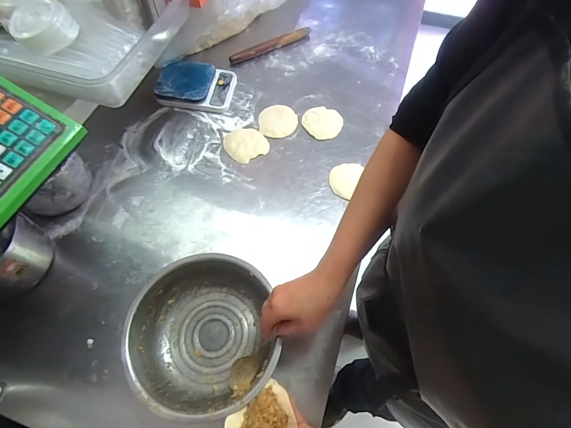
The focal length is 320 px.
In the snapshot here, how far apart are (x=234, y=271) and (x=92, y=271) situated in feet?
0.923

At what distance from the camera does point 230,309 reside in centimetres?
57.8

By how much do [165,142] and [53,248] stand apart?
0.314 m

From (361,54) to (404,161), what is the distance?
0.640 m

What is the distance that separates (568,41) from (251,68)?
796 millimetres

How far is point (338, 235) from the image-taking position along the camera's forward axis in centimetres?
43.7

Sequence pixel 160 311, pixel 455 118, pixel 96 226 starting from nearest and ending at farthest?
pixel 455 118, pixel 160 311, pixel 96 226

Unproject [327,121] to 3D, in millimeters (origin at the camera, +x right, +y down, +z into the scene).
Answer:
(102, -227, 787)

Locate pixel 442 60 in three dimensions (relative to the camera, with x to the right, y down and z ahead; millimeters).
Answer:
(162, -158, 332)

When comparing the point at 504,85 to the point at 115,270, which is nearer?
the point at 504,85

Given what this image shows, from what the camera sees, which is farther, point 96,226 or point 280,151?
point 280,151

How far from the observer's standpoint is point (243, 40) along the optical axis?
0.963 metres

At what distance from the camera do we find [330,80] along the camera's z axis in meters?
0.842

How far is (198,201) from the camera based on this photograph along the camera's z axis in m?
0.680

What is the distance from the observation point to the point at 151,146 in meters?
0.743

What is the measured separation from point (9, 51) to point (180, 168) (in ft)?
1.078

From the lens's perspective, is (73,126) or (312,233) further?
(312,233)

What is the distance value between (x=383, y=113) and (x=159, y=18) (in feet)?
1.761

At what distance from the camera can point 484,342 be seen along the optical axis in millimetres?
209

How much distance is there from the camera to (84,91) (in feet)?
1.414

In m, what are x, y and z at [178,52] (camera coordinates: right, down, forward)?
(-0.255, -0.388, 0.771)

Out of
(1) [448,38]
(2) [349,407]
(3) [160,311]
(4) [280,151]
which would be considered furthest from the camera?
(2) [349,407]

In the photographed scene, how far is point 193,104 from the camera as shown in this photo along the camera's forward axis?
77.4 centimetres
